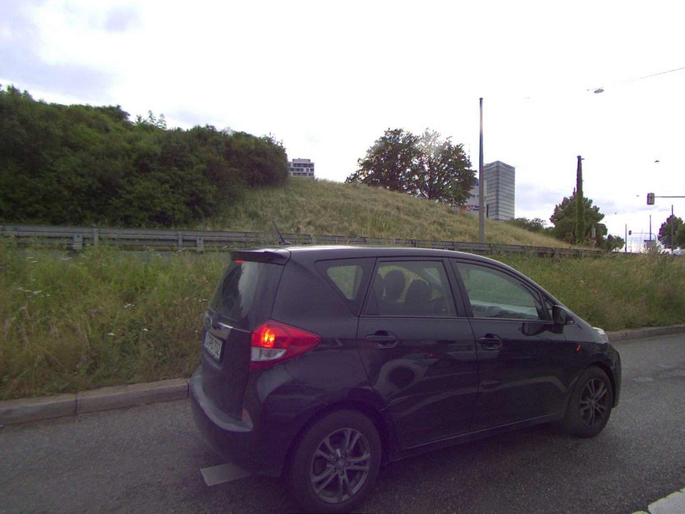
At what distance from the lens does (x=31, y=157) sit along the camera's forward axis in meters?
19.2

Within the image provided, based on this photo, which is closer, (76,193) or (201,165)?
(76,193)

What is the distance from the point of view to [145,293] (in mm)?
5390

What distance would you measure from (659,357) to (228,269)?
7.01 meters

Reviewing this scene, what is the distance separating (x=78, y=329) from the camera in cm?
471

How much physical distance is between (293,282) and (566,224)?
185 ft

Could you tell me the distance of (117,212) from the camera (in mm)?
20183

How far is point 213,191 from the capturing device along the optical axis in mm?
25216

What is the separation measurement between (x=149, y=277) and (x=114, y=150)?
18535mm

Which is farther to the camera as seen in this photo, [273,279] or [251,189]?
[251,189]

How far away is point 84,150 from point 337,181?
933 inches

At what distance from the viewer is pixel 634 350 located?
280 inches

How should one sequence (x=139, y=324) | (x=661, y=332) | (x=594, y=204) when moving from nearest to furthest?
1. (x=139, y=324)
2. (x=661, y=332)
3. (x=594, y=204)

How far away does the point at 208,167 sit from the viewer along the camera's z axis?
83.5 feet

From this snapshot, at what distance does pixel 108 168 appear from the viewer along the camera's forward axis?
19763mm

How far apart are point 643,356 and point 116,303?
787 centimetres

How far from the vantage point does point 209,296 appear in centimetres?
255

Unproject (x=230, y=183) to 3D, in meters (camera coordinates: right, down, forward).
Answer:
(-7.54, -4.72, 28.18)

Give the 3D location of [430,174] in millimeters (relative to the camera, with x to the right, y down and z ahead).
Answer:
(11007, -9901, 52924)

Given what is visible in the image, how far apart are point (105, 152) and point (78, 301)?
18913mm

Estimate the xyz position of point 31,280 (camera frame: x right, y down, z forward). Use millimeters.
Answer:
(-4093, 303, 5468)

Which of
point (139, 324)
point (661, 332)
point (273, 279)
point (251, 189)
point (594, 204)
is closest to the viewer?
point (273, 279)
